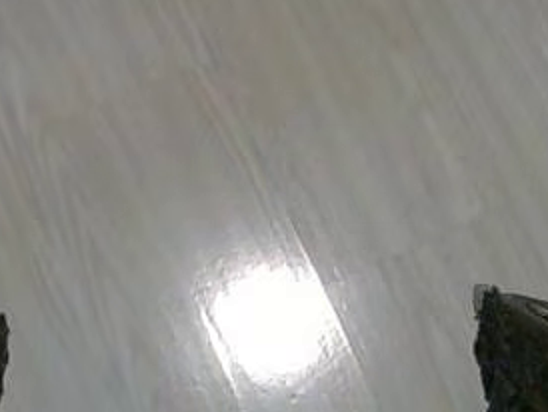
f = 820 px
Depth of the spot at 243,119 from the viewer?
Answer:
Roughly 71.3 cm
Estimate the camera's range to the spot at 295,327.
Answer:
Roughly 66.8 cm
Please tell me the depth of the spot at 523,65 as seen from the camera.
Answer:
Roughly 77.3 cm
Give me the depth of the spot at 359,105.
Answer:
Roughly 73.4 cm
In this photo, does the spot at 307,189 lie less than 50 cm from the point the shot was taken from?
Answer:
No
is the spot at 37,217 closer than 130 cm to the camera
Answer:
Yes
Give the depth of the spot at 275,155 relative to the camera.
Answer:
Roughly 70.8 cm
